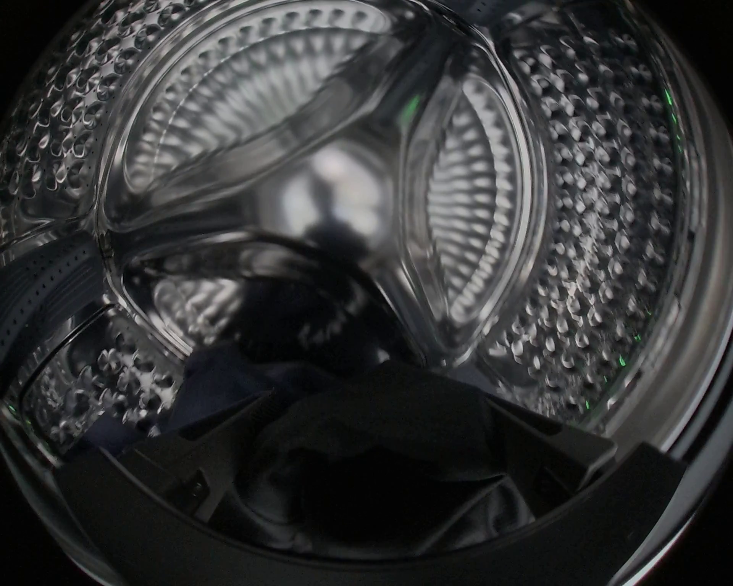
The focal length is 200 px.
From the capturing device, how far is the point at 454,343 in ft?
0.716

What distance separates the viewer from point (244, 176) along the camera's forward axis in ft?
0.348

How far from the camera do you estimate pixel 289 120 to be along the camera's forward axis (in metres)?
0.095
